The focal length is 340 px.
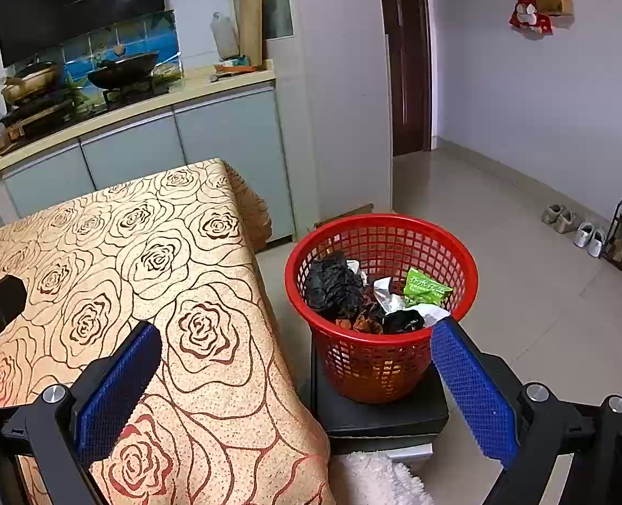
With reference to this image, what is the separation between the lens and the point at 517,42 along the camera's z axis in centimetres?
134.2

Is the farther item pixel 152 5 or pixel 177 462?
pixel 152 5

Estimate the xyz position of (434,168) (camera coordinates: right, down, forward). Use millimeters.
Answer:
(822, -544, 2068)

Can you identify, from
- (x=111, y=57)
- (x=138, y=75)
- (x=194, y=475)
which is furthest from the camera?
(x=111, y=57)

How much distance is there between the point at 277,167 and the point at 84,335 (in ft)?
3.659

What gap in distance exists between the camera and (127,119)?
0.963 m

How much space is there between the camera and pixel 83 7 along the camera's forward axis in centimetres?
92.4

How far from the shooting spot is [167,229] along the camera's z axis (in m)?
0.446

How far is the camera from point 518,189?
5.749ft

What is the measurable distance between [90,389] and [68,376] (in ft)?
0.883

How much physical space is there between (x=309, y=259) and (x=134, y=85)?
1.232 meters

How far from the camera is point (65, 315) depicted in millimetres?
313

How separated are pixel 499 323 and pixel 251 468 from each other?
112.5 centimetres

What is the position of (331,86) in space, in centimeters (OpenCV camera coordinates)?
(6.7, -50.8, 94.4)

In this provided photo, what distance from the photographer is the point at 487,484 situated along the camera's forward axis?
61.7cm

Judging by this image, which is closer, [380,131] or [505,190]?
[380,131]

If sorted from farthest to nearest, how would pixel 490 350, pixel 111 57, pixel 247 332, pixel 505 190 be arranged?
pixel 505 190, pixel 111 57, pixel 490 350, pixel 247 332

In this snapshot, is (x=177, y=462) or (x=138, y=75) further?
(x=138, y=75)

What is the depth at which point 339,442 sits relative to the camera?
39.8 centimetres

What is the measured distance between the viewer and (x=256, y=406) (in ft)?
0.750

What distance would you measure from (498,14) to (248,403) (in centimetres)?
217.1

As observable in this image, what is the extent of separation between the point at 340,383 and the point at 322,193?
2.750 ft

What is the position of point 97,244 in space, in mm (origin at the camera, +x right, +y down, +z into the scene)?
(-323, -8, 434)
